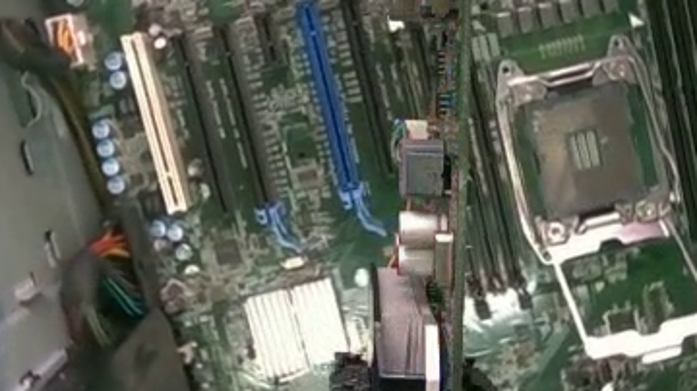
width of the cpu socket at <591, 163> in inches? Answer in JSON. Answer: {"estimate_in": 3.1}
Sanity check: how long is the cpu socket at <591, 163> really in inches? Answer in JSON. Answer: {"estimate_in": 5.4}
